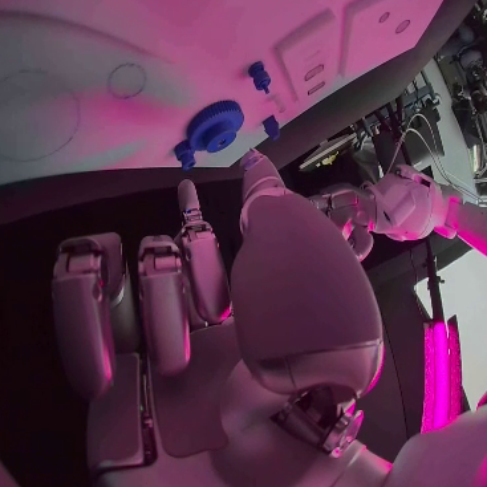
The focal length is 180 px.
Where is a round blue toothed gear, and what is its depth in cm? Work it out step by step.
Pixel: (212, 129)
Edges: (191, 145), (240, 109)
Size in the image = sqrt((240 - 191)^2 + (145 - 109)^2) = 61 px
Physical size: about 5.6 cm
Distance from the camera = focal length * physical size / size in the image = 180 * 5.6 / 61 = 16.5 cm
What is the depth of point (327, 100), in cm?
25.3
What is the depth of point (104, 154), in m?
0.124
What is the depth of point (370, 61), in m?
0.164
